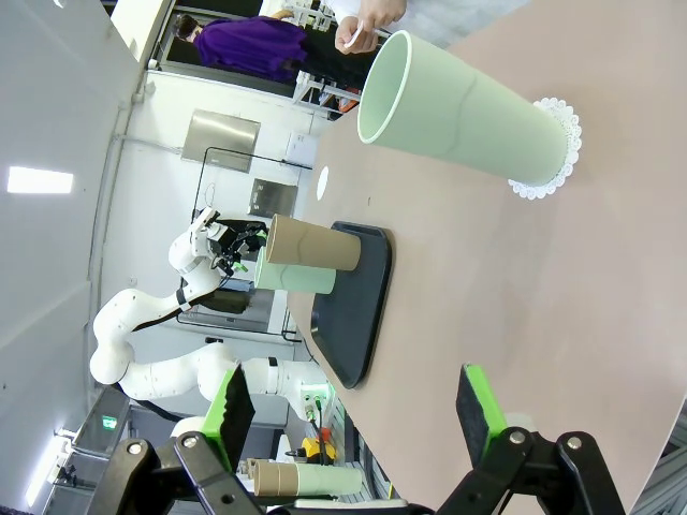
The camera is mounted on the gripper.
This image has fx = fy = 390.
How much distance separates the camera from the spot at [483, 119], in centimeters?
24.2

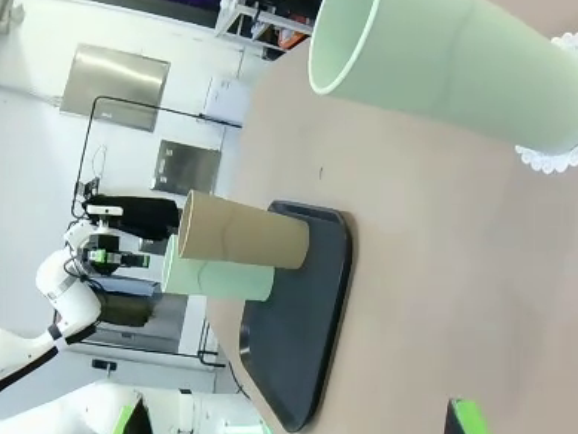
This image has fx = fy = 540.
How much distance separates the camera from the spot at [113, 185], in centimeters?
428.0

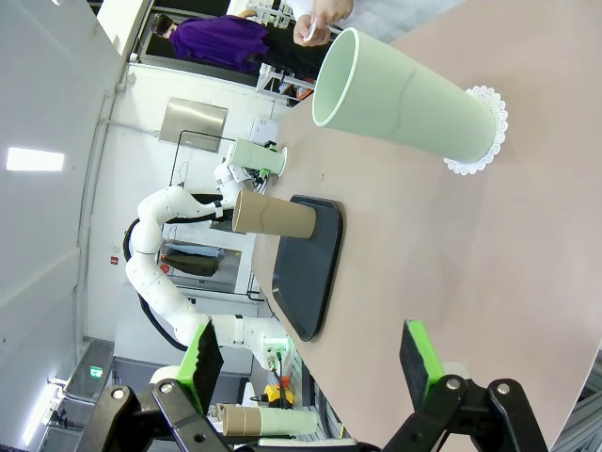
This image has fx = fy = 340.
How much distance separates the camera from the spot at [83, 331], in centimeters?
384.7

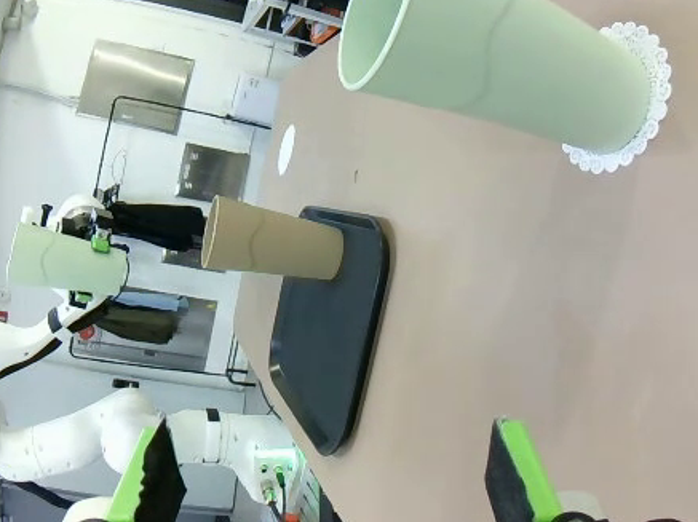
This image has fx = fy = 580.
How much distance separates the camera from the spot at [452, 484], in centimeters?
40.1

